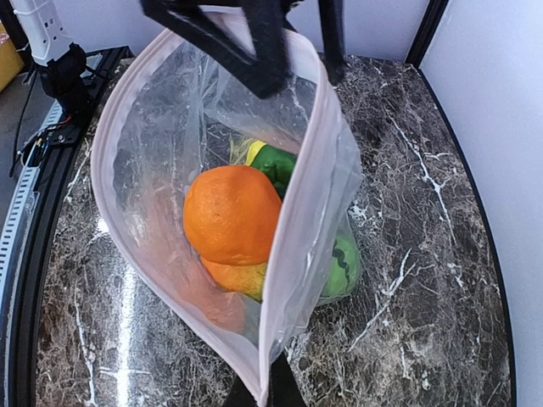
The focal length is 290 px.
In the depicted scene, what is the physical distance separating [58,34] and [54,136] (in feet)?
0.649

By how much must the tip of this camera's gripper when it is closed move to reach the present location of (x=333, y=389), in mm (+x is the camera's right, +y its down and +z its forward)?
(84, 170, 200)

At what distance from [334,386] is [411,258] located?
0.204 m

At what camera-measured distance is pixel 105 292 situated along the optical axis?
33.6cm

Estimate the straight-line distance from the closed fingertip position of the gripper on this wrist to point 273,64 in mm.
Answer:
103

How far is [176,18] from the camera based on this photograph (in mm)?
104

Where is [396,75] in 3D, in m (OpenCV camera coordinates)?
(0.300, -0.291, 0.564)

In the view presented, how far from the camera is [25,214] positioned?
37.6cm

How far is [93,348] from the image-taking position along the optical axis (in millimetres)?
300

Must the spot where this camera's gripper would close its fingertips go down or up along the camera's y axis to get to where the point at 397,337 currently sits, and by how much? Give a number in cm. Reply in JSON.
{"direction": "down", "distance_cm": 12.1}

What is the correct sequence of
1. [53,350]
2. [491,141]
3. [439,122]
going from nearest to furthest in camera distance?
[53,350], [491,141], [439,122]

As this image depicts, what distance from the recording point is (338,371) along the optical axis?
304mm

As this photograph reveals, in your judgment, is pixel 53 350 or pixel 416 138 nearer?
pixel 53 350

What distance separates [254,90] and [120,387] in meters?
0.366

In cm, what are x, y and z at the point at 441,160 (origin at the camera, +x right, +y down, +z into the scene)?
(32.3, -7.9, 45.6)

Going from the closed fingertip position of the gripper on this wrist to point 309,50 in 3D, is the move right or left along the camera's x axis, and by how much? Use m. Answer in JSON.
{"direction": "right", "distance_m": 0.018}

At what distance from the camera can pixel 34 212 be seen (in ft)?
1.244

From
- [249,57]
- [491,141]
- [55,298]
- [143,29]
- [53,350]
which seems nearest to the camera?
[249,57]

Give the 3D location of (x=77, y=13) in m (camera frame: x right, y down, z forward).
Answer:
(-0.443, -0.454, 0.491)

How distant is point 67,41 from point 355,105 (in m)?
0.525

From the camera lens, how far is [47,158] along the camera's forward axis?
431 millimetres

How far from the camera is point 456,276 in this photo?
0.359m

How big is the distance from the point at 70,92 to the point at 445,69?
0.769 m

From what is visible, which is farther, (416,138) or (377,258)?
(416,138)

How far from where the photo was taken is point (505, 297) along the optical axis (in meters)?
0.346

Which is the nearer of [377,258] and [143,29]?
[377,258]

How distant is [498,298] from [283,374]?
469mm
